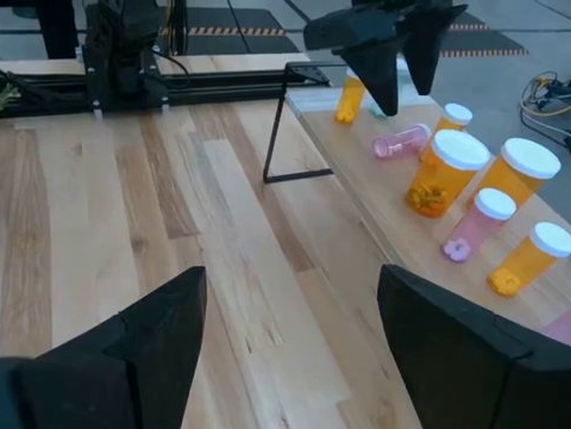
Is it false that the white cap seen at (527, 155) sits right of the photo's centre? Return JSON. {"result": "no"}
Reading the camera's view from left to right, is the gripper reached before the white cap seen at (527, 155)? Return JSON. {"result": "yes"}
